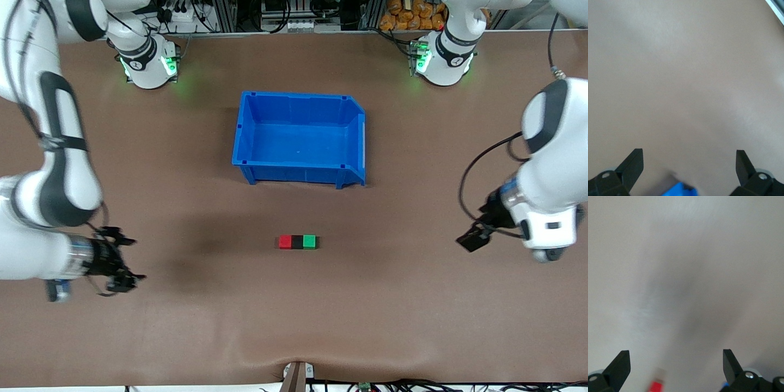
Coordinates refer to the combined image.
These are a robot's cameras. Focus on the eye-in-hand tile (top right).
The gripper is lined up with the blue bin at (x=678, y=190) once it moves 5 cm left and 24 cm down.
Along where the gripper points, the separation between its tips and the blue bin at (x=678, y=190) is 29 cm.
